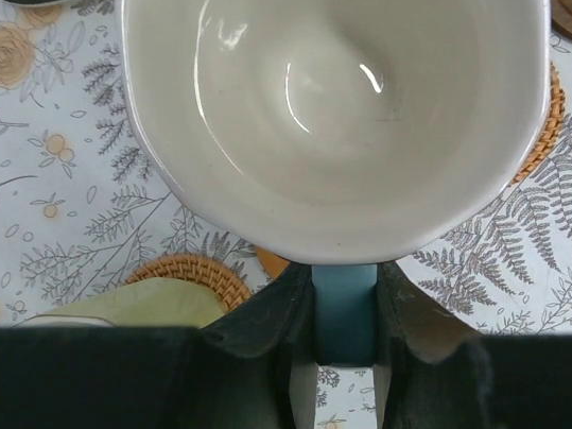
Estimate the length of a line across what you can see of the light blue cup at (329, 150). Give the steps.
Physical size ≈ 8.0 cm
Edge pixels: (144, 150), (529, 150)
Size in pixels = 529 - 144 = 385 px
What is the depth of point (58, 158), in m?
0.286
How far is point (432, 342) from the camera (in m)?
0.071
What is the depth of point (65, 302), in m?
0.289
